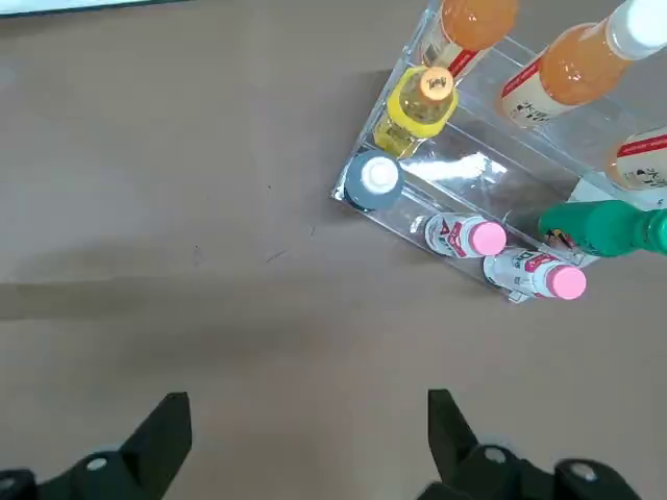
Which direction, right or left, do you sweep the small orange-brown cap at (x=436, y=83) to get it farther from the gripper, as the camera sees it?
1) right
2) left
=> 1
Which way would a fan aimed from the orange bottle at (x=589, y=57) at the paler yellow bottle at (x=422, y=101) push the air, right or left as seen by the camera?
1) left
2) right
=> 1
